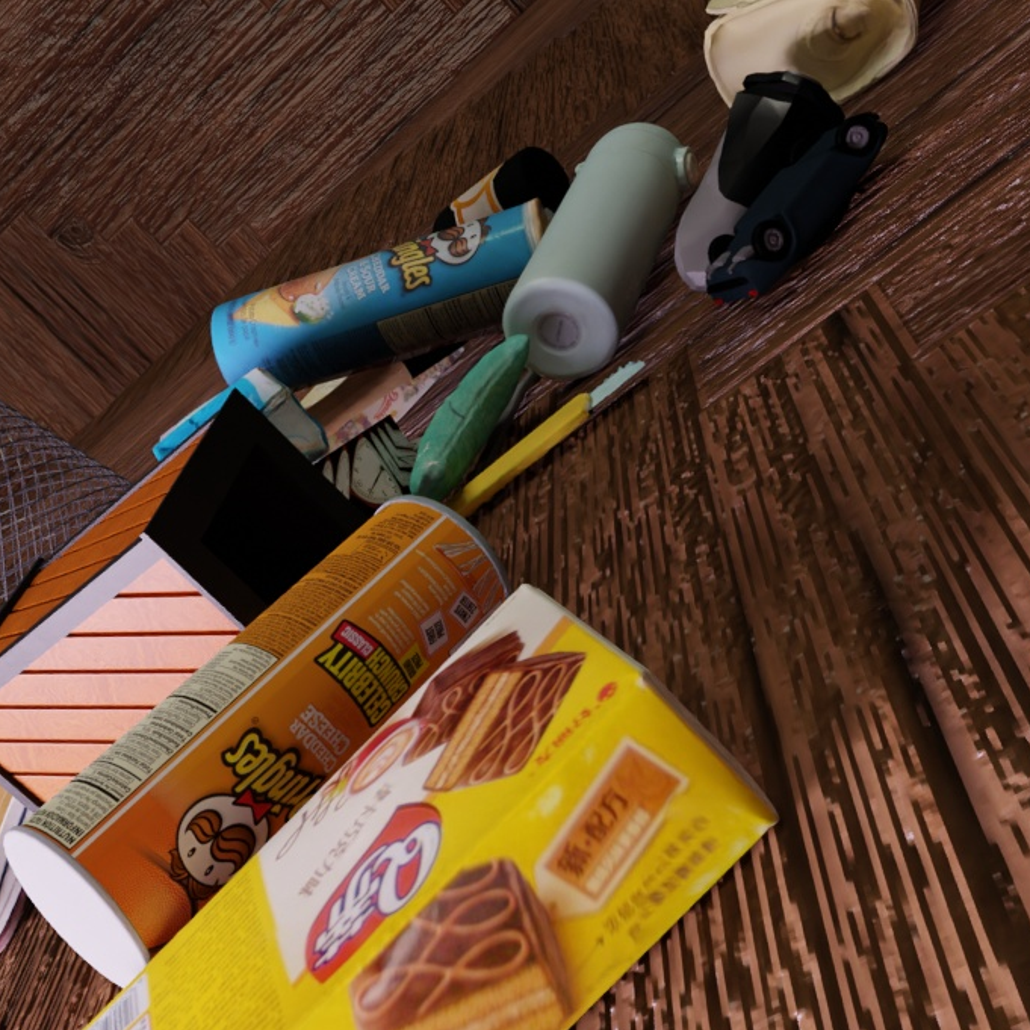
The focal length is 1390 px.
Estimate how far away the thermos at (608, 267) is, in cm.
81.6
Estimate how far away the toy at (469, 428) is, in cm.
75.5
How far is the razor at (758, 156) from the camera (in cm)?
71.3
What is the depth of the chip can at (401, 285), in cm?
91.1
